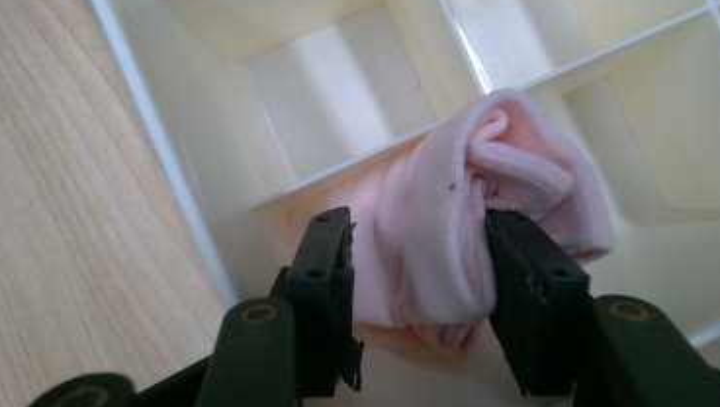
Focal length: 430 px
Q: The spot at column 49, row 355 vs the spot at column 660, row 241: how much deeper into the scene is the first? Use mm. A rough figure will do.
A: 22 mm
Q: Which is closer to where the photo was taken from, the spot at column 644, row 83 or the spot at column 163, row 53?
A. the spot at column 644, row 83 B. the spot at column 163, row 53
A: B
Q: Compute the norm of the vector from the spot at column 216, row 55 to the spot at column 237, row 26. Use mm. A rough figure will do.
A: 15 mm
